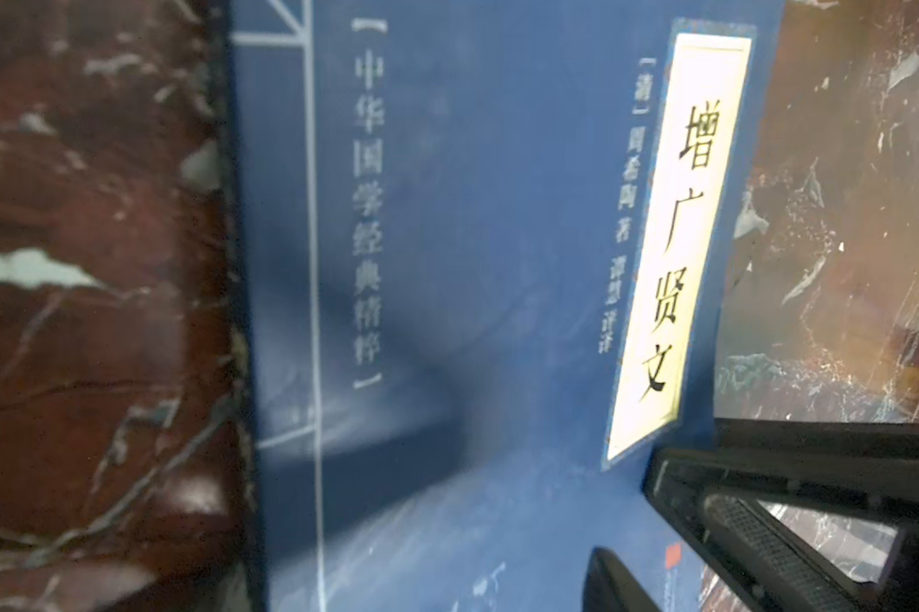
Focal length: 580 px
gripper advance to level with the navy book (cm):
2.8
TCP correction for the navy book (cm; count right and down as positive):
(1.1, -7.0)
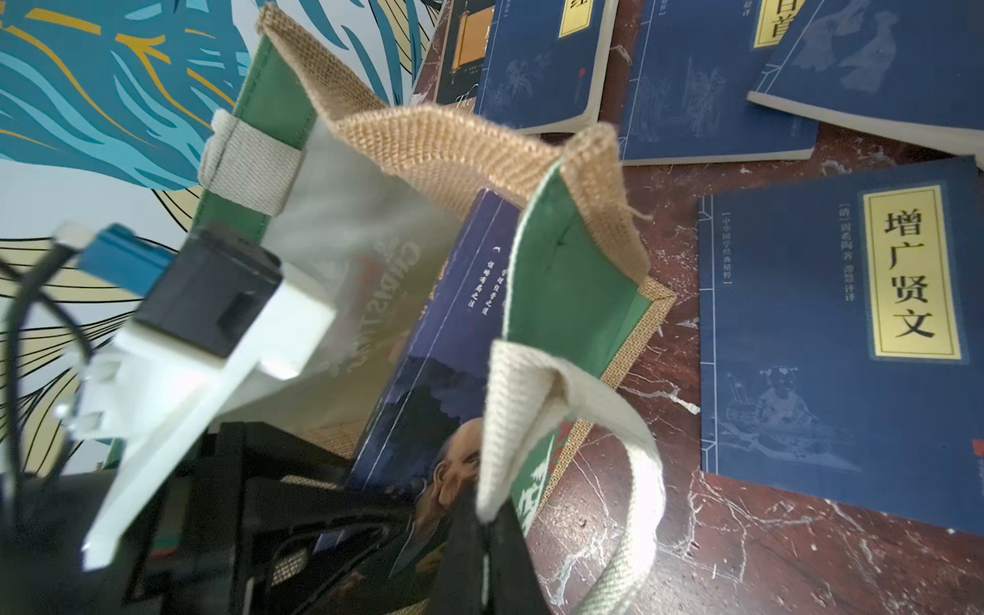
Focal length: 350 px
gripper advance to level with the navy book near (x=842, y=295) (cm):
12.9
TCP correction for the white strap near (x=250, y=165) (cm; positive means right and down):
(-11.7, -6.8)
